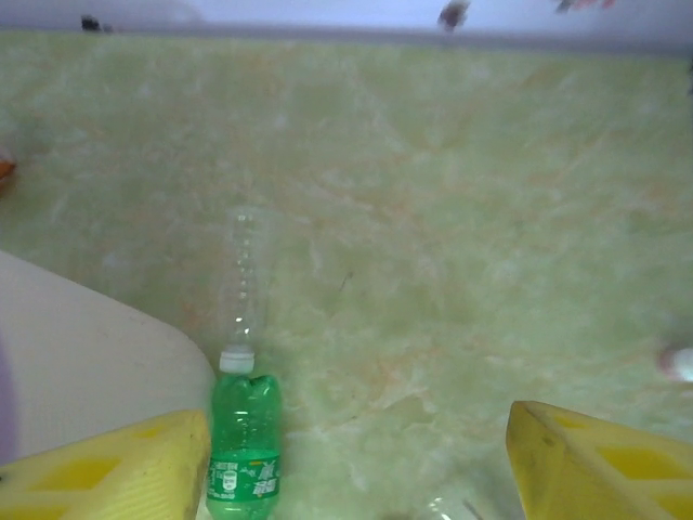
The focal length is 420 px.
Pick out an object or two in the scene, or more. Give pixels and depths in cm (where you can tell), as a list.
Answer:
- clear bottle (247, 271)
- green bottle (244, 444): 35.5 cm

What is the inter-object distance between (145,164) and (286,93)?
188mm

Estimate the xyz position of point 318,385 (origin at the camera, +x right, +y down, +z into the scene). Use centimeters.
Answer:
(-3.0, 12.2, 41.4)

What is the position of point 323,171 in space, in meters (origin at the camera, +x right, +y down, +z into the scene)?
(-0.030, -0.100, 0.477)

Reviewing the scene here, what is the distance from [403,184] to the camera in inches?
18.34

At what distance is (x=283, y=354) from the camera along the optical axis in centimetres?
42.5

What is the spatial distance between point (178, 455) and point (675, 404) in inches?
18.24

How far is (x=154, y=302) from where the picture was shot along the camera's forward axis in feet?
1.475

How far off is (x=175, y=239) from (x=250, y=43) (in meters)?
0.271

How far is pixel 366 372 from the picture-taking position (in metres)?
0.414

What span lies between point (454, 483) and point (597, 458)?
0.358 meters

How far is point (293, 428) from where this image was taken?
40.5 centimetres

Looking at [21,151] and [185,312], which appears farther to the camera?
[21,151]

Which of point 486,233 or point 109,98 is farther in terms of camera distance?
point 109,98

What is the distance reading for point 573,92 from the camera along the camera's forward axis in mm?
481

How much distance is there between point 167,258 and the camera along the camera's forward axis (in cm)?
46.2

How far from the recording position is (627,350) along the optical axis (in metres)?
0.402
